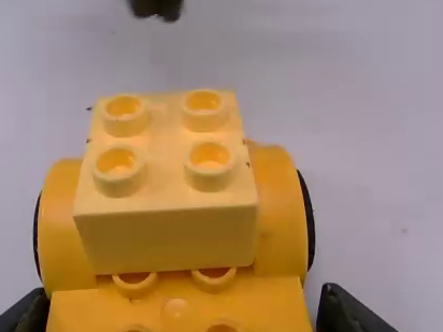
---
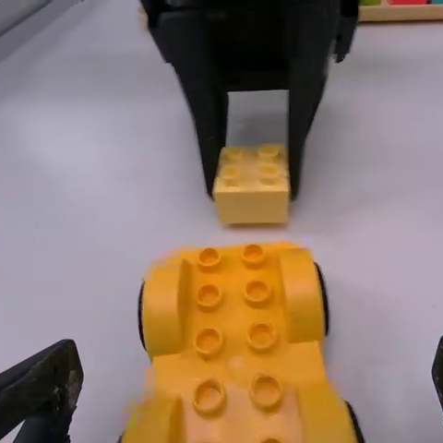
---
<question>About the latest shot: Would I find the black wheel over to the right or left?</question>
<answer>right</answer>
